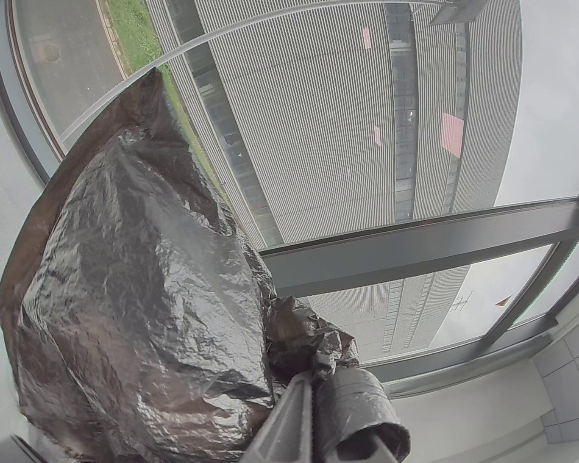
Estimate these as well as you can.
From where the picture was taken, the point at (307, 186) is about 56.6 cm away.
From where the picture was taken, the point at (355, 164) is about 53.7 cm away.
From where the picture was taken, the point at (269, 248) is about 69.3 cm away.
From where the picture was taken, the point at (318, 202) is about 59.5 cm away.
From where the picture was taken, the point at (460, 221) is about 59.3 cm away.
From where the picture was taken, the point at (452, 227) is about 58.7 cm away.
